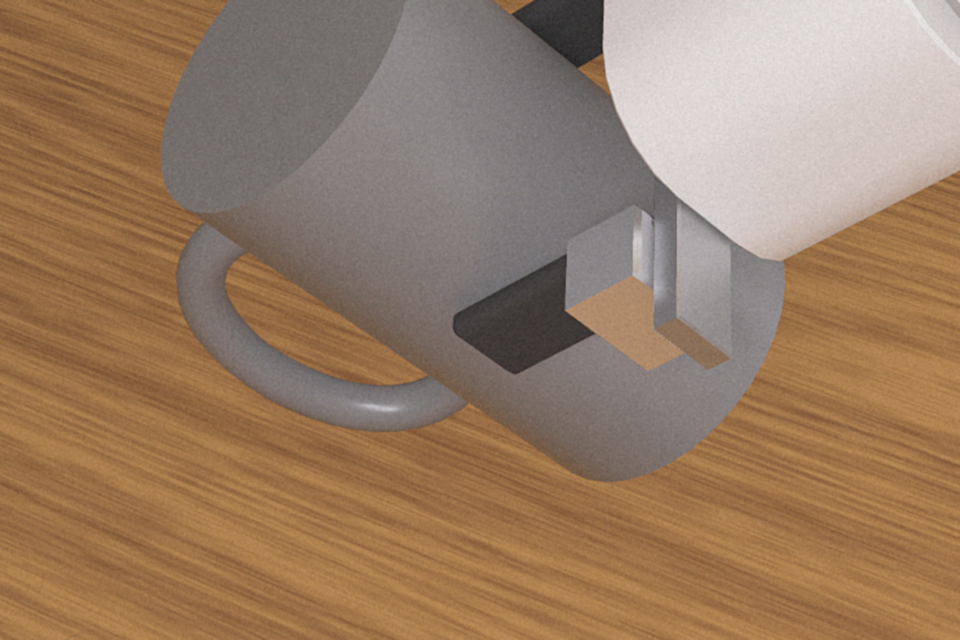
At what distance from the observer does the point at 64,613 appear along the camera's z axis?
91.0cm

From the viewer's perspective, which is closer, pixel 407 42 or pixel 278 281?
pixel 407 42

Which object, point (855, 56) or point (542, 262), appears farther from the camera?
point (542, 262)

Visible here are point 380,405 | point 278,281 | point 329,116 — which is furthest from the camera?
point 278,281

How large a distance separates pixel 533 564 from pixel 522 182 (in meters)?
0.458

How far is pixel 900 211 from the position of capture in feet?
3.591

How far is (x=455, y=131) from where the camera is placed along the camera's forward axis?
0.474 metres

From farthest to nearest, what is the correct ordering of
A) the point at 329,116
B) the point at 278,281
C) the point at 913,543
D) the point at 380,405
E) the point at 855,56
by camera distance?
the point at 278,281 > the point at 913,543 > the point at 380,405 > the point at 329,116 > the point at 855,56

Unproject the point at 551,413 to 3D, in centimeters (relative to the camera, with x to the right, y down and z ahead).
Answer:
(1.4, 1.8, 51.6)

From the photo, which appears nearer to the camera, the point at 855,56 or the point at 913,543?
the point at 855,56

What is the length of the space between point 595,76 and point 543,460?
259 millimetres

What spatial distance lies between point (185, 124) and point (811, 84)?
12.6 cm

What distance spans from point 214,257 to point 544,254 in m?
0.070

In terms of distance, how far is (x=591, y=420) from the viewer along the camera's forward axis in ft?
1.697

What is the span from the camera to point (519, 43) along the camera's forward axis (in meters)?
0.491

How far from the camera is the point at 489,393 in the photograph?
51.5cm

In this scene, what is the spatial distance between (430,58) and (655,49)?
4.2 cm

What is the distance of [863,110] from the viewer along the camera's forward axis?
0.443m

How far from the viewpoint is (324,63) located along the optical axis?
477 millimetres

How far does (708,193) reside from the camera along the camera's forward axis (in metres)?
0.461

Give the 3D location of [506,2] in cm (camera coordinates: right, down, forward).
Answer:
(1.2, -14.5, 122.5)

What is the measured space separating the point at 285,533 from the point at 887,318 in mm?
257

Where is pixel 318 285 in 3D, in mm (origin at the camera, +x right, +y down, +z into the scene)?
(-30, -6, 493)
